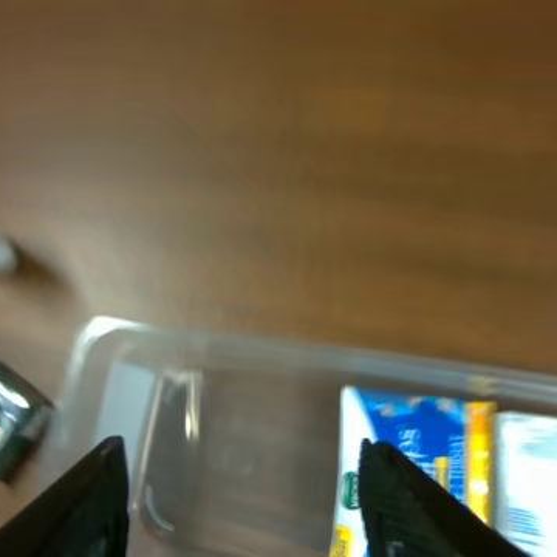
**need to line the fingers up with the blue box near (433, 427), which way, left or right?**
Right

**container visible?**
Yes

